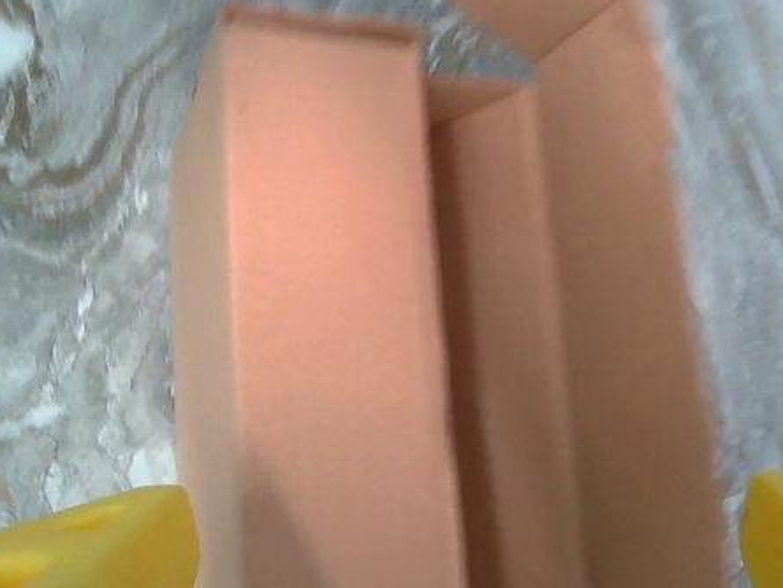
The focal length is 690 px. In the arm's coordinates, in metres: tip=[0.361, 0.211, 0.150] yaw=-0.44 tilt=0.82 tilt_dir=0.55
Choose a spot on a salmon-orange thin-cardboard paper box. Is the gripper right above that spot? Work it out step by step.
Salmon-orange thin-cardboard paper box: pixel (444, 435)
Spot straight below the gripper: (373, 488)
Offset right in the image ≈ 0.014 m
Offset up in the image ≈ 0.009 m
Image right, in the arm's axes = (cos(yaw), sin(yaw)) = (cos(-0.44), sin(-0.44)) = (0.905, -0.426)
Image up, in the arm's axes = (-sin(yaw), cos(yaw)) = (0.426, 0.905)
Move = offset right · image right + offset up · image up = 0.014 · (0.905, -0.426) + 0.009 · (0.426, 0.905) = (0.017, 0.002) m
New position = tip + move = (0.361, 0.211) + (0.017, 0.002) = (0.378, 0.213) m
Length of the move = √(0.017² + 0.002²) = 0.017 m
Lined up (within 0.02 m)? 0.017 < 0.02, so yes
